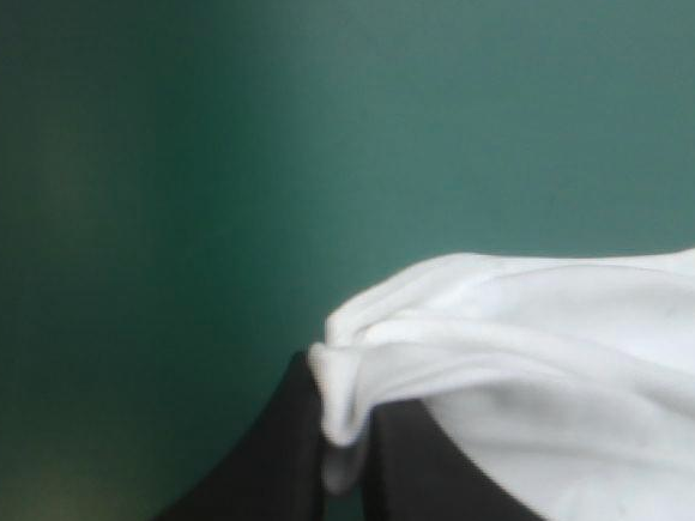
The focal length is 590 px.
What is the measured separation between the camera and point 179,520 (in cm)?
6.6

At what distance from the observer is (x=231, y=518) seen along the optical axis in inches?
2.59

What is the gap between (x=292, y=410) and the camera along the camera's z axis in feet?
0.301

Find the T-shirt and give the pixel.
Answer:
[539,352]

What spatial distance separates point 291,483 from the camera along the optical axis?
7.4 cm

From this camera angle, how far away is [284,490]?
2.84 inches

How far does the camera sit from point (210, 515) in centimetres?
6.7

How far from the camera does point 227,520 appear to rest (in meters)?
0.065
